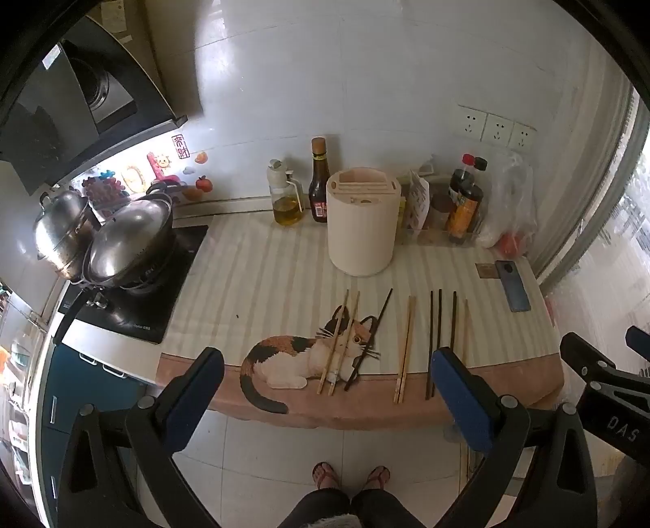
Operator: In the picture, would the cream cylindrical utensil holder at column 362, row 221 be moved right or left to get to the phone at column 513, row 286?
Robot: Right
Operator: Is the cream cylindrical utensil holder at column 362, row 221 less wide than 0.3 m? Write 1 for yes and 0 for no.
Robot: 1
